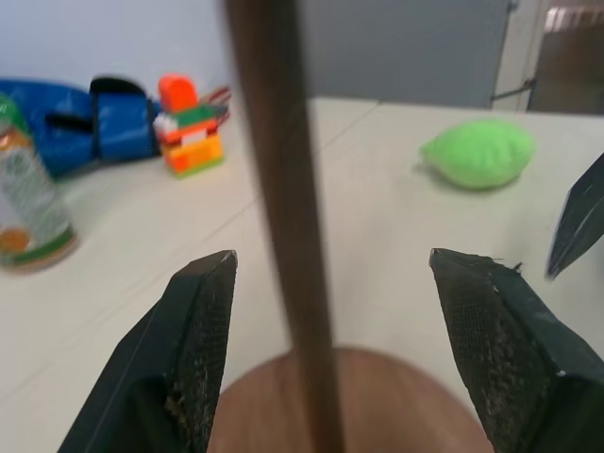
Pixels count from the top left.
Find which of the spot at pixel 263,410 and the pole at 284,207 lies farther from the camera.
The spot at pixel 263,410.
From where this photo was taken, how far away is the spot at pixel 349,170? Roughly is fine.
Close to 40cm.
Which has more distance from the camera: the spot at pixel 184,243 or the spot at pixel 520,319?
The spot at pixel 184,243 is farther.
